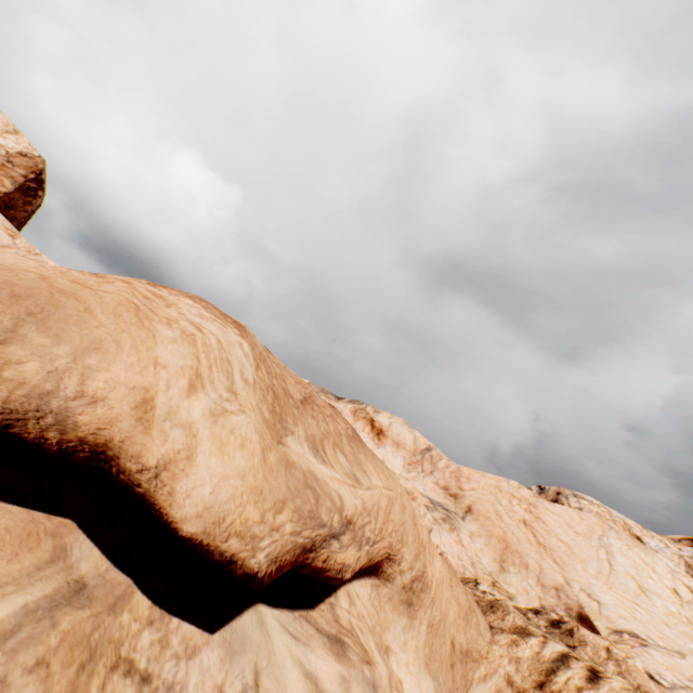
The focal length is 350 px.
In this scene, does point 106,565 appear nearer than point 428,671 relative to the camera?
Yes

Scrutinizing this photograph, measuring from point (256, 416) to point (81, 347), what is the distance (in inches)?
87.1

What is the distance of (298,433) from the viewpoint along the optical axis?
602cm

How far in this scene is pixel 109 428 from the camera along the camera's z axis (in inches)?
139

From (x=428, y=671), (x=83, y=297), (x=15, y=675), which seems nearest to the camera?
(x=15, y=675)

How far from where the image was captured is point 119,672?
346 cm

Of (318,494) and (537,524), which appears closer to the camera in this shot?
(318,494)

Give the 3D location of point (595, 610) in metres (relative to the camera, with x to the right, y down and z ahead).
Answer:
(11.93, 12.66, 16.64)

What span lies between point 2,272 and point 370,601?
7.71 m

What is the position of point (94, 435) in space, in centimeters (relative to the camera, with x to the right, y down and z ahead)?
(-251, 89, 346)

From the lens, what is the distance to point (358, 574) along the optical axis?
6.93 m

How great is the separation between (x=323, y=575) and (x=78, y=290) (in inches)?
197

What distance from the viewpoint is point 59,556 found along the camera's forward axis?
3.63 meters

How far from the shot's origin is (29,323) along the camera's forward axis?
3301 millimetres

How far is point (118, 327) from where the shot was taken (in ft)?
12.9

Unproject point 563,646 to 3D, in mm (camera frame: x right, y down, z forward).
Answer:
(5996, 8299, 9570)

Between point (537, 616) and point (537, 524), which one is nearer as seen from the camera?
point (537, 616)

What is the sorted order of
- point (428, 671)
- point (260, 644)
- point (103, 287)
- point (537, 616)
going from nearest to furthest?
point (103, 287) → point (260, 644) → point (428, 671) → point (537, 616)

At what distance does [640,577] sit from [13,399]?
2780 cm

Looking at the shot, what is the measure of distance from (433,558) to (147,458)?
7.51m

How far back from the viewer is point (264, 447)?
183 inches

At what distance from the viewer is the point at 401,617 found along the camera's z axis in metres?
7.19

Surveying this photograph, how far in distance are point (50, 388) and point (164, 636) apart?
3.20 m
